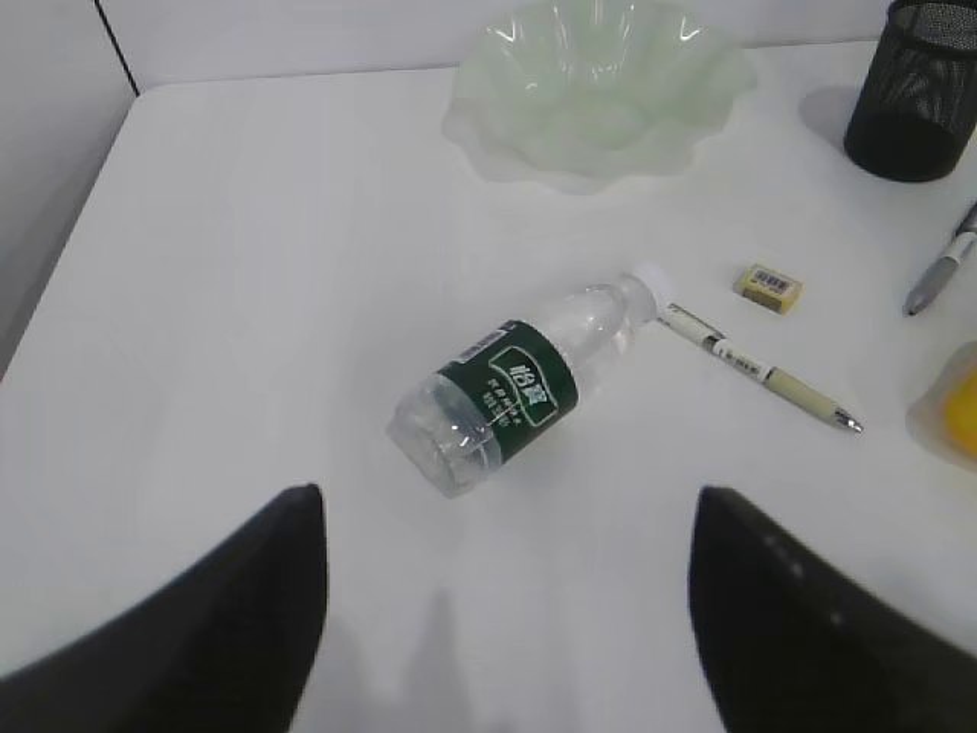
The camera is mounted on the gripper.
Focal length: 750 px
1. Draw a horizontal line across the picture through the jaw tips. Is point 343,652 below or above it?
below
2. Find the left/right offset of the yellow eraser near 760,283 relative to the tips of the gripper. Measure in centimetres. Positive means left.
-16.2
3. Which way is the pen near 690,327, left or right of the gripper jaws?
right
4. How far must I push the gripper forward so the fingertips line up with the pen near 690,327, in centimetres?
32.5
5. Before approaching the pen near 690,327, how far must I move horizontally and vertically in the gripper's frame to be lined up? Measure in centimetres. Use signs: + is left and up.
(-11.6, -8.0)
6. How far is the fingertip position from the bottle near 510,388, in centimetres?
24.8
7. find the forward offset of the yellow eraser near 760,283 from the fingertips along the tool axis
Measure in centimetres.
34.7
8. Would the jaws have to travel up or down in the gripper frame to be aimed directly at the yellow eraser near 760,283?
down
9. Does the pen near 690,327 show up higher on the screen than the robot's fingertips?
yes
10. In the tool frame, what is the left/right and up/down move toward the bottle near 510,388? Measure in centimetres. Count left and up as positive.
(-0.6, -7.9)
